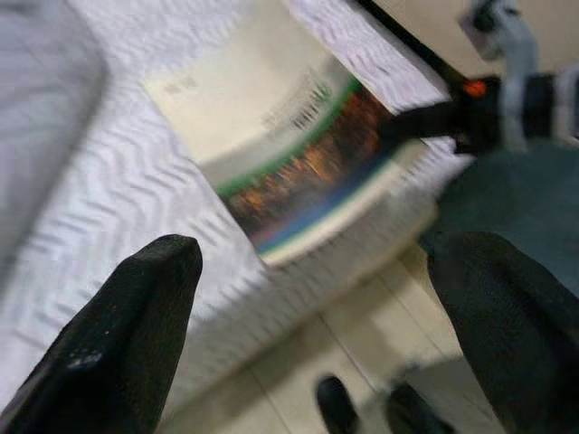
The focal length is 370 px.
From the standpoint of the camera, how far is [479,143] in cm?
28.3

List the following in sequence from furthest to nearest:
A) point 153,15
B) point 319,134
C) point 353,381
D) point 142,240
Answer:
point 353,381, point 153,15, point 319,134, point 142,240

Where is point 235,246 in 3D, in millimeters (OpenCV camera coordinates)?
(-57, 30, 363)

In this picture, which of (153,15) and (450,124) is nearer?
(450,124)

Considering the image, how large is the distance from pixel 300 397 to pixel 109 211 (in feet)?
1.874

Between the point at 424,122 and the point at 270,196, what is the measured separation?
16.9cm

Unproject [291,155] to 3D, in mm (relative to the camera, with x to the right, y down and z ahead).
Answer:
(-2, -70, 418)

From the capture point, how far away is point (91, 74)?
40.4 centimetres

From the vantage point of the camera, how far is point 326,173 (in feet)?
1.327

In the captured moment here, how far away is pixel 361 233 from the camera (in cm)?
42.7

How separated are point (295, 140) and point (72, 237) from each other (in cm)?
24.9

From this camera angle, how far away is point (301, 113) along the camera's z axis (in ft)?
1.417

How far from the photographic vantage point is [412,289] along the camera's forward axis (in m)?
0.897

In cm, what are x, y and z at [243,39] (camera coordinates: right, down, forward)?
(-6.9, -24.6, 50.6)

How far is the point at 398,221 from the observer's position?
49.0 centimetres

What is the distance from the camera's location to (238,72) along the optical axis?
1.566ft

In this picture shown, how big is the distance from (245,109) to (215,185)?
0.383ft

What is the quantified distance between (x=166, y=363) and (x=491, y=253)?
7.5 centimetres

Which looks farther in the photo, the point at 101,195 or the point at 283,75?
the point at 283,75

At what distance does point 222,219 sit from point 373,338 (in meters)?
0.588

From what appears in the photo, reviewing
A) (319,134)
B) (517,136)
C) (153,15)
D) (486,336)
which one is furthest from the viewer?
(153,15)

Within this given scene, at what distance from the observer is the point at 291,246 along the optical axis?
0.370 meters

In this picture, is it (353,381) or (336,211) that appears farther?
(353,381)
